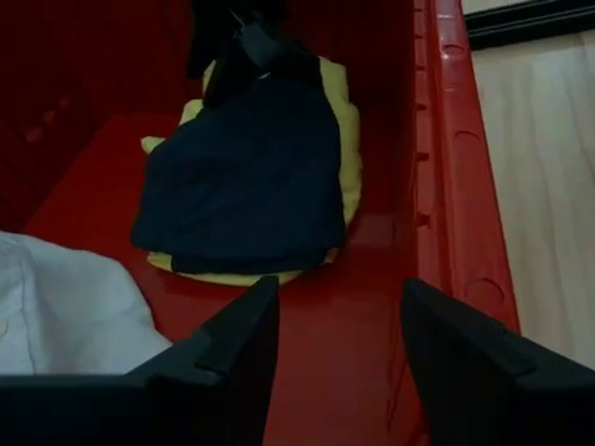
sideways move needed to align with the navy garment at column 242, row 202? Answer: 2.2 inches left
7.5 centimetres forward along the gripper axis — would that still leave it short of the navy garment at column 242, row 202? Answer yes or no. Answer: Yes
